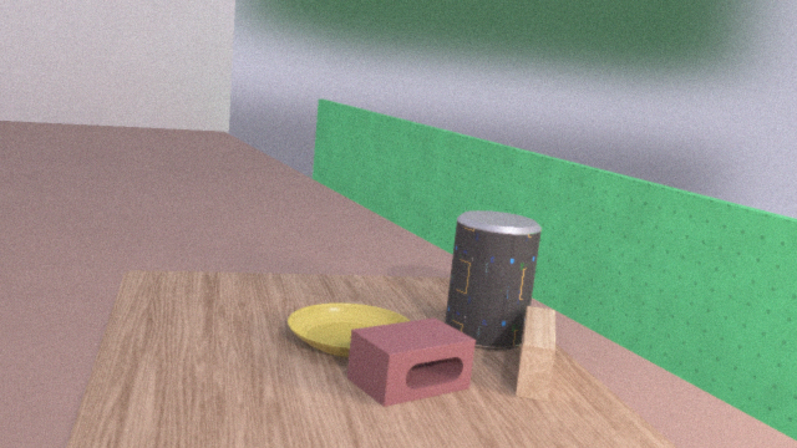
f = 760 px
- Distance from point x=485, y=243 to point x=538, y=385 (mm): 130
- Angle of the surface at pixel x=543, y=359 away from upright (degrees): 0
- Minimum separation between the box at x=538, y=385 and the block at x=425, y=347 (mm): 35
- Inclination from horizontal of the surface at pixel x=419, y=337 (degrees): 0
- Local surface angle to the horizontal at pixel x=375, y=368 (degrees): 90
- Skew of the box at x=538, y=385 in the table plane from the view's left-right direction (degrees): 79
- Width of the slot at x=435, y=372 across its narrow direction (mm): 20
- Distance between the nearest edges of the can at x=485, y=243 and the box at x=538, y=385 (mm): 5
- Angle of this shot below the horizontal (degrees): 12
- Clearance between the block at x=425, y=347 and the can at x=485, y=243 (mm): 55
